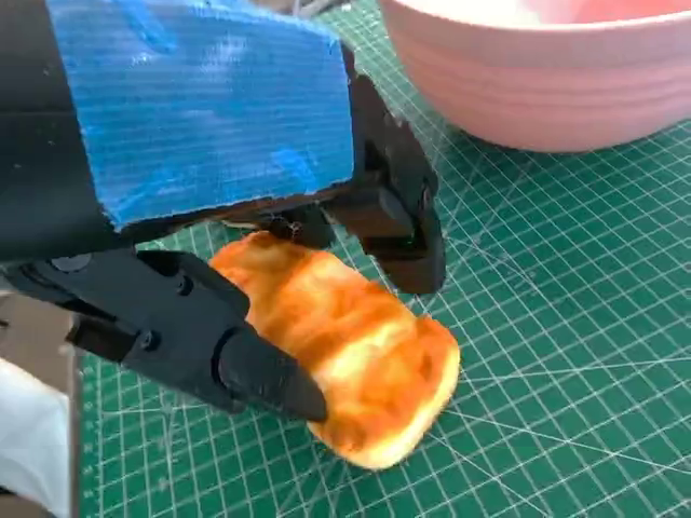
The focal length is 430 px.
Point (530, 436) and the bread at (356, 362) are 7.5 cm apart.
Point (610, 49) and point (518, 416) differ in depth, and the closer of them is point (610, 49).
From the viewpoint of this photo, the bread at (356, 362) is 13.9 cm away.
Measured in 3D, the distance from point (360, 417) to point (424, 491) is 4.5 cm.
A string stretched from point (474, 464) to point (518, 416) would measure 2.5 cm.
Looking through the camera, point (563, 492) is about 14.4 cm away.
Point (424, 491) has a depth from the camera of 15.2 cm.
